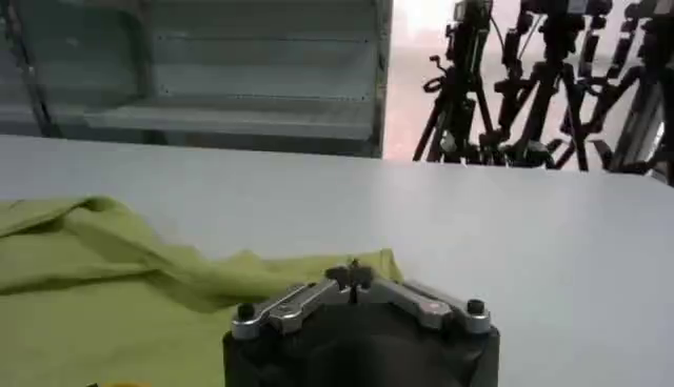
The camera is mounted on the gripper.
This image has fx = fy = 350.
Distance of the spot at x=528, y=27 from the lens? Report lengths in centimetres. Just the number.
95
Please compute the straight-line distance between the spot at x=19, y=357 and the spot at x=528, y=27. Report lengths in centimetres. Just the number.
117
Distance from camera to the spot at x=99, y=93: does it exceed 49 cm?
Yes.
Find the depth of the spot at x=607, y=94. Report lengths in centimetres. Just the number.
110
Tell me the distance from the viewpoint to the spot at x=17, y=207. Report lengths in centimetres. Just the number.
38
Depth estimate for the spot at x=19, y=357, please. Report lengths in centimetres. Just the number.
22
